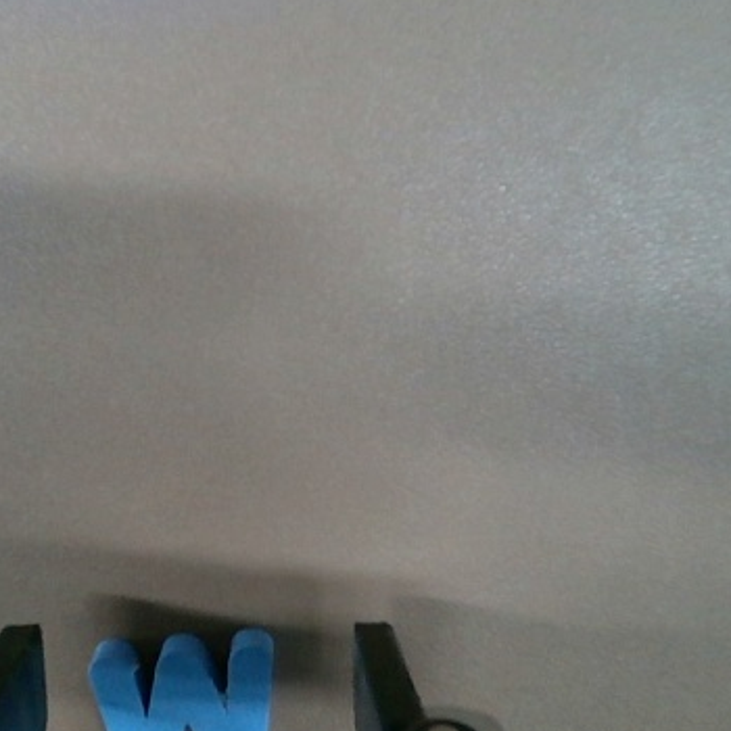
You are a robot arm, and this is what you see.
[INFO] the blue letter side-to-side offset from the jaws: 0.6 cm right.
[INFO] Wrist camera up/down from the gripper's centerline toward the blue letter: Down.
